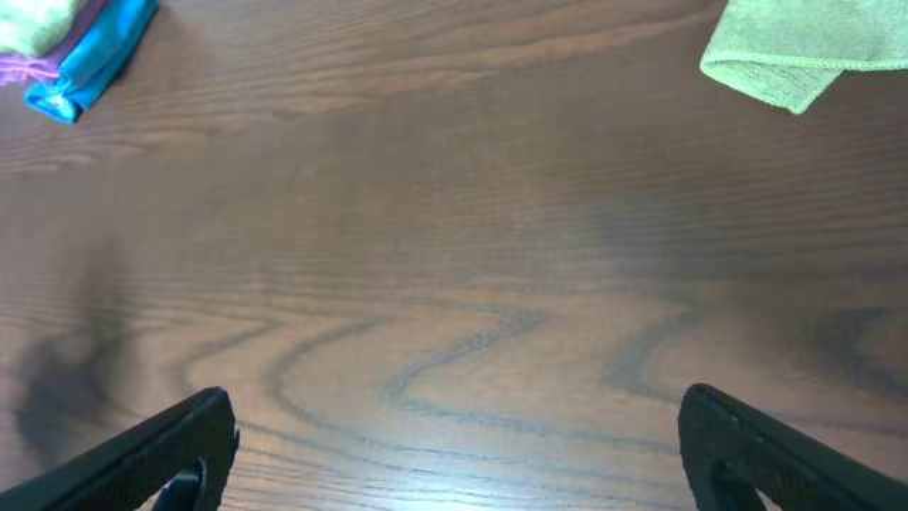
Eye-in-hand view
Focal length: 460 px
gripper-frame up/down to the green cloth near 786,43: 2.8 inches up
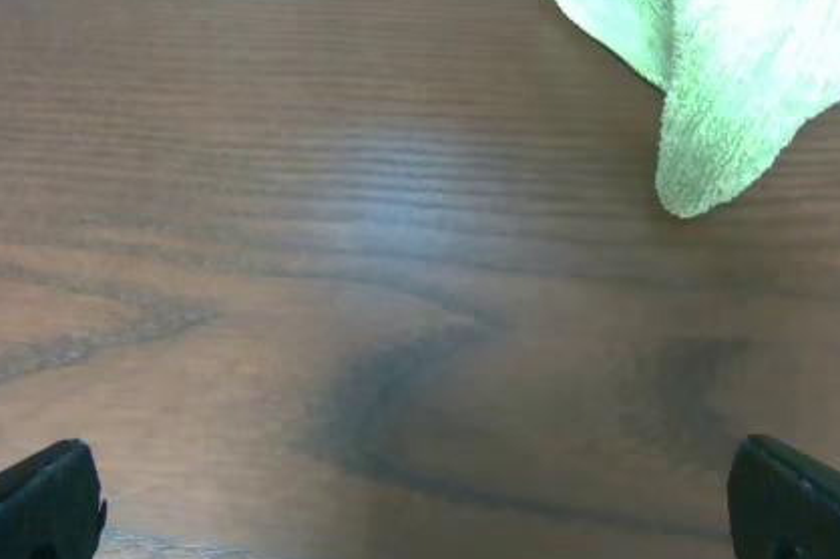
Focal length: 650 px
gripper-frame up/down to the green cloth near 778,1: 2.3 inches up
